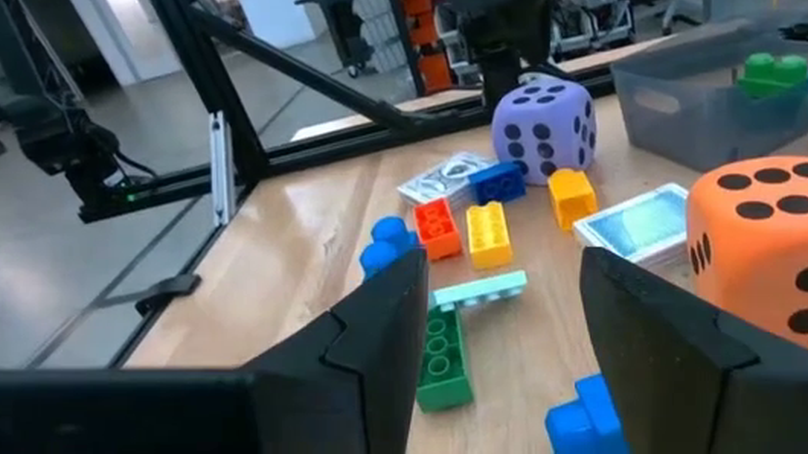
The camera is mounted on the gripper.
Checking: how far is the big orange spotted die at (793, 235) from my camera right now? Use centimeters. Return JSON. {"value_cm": 22.8}
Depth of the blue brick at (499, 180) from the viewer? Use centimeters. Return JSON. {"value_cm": 46.2}
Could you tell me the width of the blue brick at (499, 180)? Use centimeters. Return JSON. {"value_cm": 4.8}
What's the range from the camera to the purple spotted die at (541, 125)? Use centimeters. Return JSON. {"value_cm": 44.1}
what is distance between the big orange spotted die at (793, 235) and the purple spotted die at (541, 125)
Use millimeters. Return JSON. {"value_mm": 240}
